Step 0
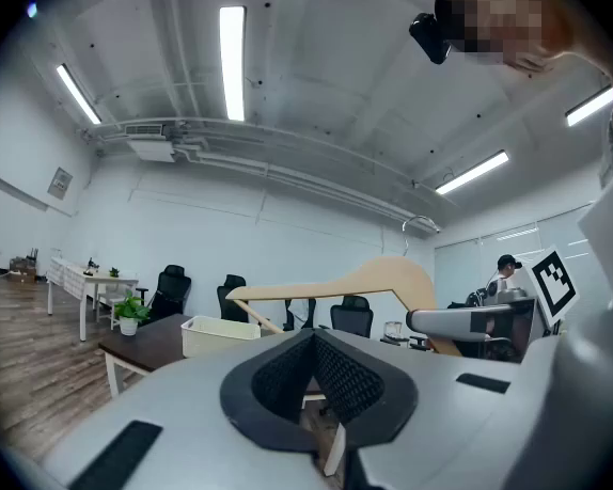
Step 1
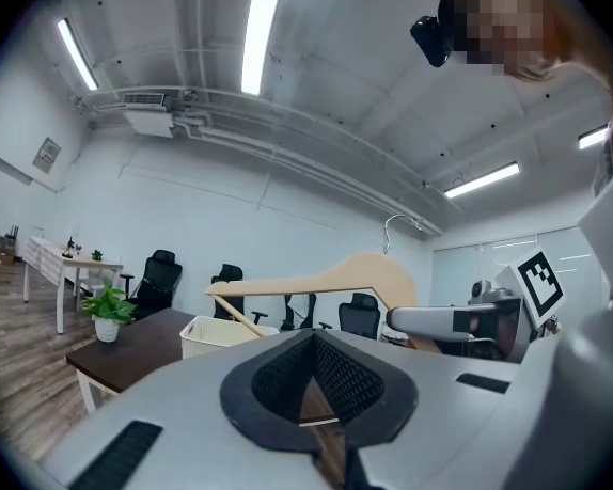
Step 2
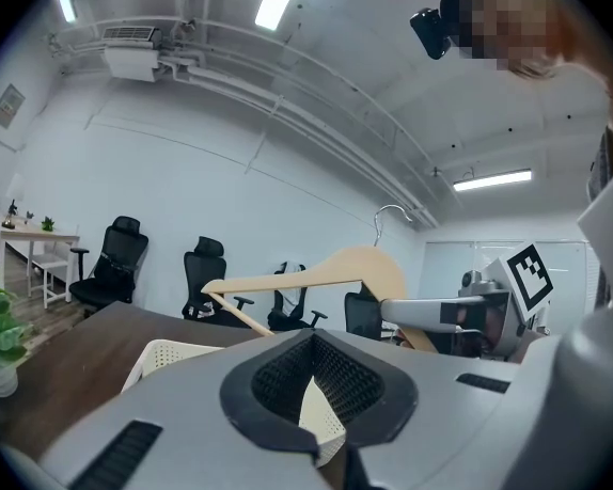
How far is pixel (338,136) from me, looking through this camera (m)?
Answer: 1.81 metres
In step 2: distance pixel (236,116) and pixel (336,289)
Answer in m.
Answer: 2.92 metres
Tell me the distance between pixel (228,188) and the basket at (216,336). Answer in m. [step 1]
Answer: 2.36 metres
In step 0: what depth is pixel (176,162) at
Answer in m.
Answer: 2.56 metres
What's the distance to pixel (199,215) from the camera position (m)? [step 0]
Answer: 2.48 metres
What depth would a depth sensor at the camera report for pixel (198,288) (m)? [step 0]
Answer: 2.23 metres
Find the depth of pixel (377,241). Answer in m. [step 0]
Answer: 3.16 metres
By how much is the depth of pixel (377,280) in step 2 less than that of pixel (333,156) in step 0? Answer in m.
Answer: 2.41 metres
